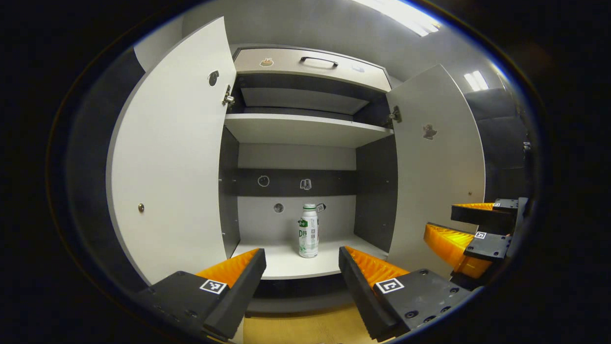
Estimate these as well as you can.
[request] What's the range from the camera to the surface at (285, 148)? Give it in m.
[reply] 0.589
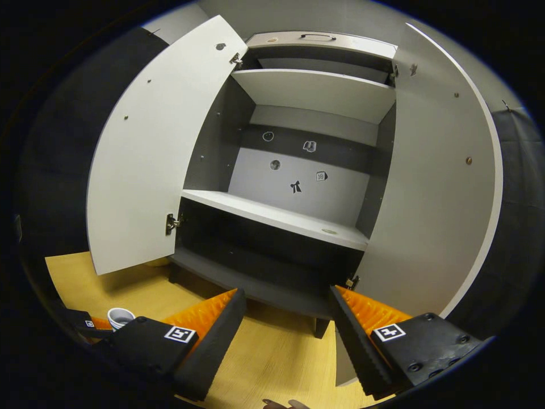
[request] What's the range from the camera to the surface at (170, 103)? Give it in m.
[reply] 0.286
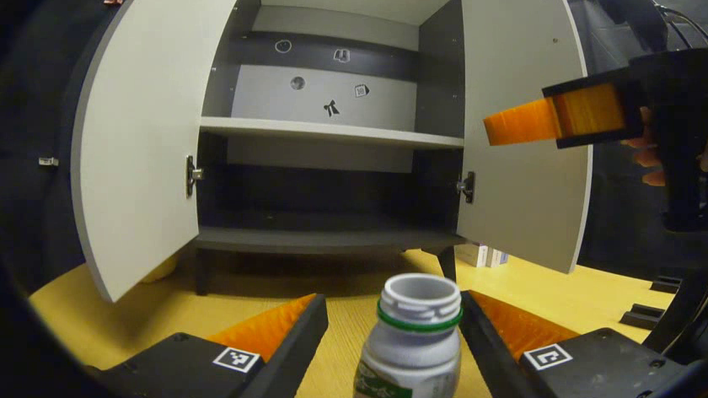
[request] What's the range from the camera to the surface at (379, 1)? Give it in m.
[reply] 0.518
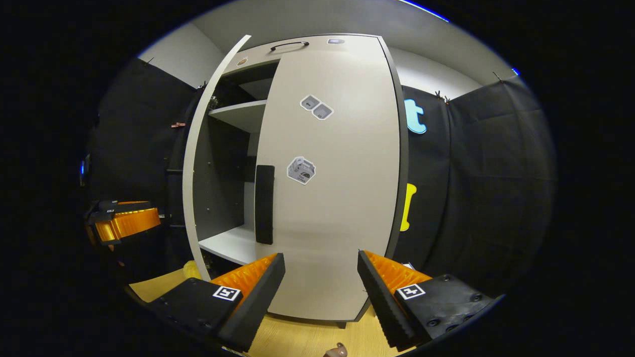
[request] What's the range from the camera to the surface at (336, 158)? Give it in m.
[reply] 0.253
